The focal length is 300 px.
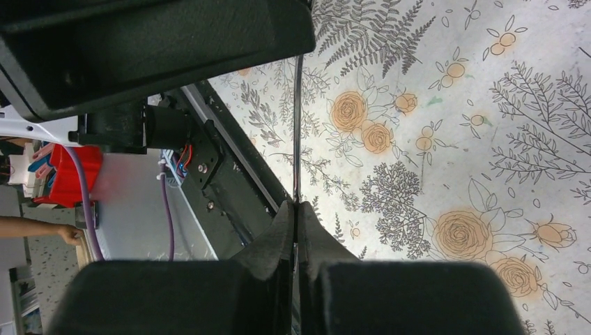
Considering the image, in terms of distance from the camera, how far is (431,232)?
0.244 meters

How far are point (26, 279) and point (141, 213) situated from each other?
1.855 m

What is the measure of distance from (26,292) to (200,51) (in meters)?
2.397

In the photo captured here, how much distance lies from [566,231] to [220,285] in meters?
0.243

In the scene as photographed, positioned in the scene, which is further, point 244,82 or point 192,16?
point 244,82

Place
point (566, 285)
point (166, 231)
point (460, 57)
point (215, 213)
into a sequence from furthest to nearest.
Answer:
point (166, 231), point (215, 213), point (460, 57), point (566, 285)

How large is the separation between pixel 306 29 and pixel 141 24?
0.157 feet

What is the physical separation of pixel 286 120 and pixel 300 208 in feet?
0.743

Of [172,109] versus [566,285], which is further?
[172,109]

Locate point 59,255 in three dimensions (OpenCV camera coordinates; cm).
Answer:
(-149.5, 52.6, 186.5)

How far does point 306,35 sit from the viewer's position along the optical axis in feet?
0.300

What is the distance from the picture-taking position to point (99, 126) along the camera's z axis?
0.351 metres

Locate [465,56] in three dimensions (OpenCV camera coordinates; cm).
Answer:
(12.8, -8.8, 23.0)

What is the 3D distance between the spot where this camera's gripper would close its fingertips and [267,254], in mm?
68

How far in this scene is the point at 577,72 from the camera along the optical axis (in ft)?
0.621

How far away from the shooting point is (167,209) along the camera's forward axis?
19.62 inches

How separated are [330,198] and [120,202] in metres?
0.544

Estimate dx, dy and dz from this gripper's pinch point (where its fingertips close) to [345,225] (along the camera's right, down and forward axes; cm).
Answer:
(4.7, 3.5, 14.7)

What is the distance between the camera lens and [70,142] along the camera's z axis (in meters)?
0.343

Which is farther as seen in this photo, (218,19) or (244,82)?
(244,82)

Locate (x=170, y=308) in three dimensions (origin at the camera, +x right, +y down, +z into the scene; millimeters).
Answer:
(-13, 14, 31)

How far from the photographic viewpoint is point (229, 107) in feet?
1.346

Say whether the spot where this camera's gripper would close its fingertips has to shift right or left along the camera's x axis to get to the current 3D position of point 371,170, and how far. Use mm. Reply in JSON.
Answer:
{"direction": "right", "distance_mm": 68}

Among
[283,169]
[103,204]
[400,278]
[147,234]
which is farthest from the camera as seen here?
[103,204]

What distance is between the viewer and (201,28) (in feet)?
0.290

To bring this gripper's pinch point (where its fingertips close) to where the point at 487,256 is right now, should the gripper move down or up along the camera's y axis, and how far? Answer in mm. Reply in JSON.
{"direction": "down", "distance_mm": 44}

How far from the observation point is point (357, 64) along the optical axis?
28.8 cm
